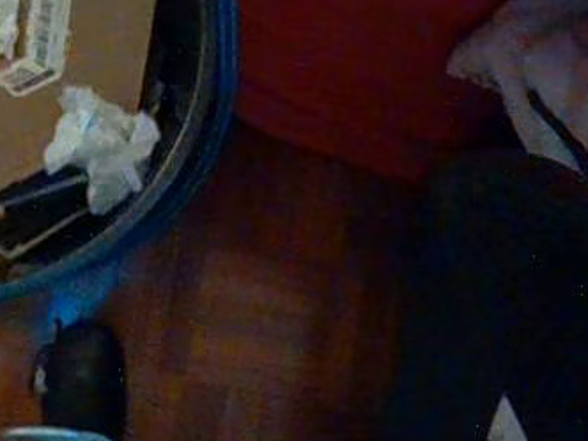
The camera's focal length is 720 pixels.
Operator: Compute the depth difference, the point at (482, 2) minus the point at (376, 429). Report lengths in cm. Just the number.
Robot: -29.9
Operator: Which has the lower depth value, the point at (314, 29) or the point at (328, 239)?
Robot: point at (314, 29)
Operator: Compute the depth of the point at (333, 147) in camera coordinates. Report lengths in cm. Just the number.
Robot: 59.8
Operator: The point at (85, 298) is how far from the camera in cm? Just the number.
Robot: 62.0
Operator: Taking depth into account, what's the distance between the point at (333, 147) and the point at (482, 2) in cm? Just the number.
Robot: 26.0
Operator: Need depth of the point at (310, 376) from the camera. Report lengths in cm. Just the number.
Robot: 64.6
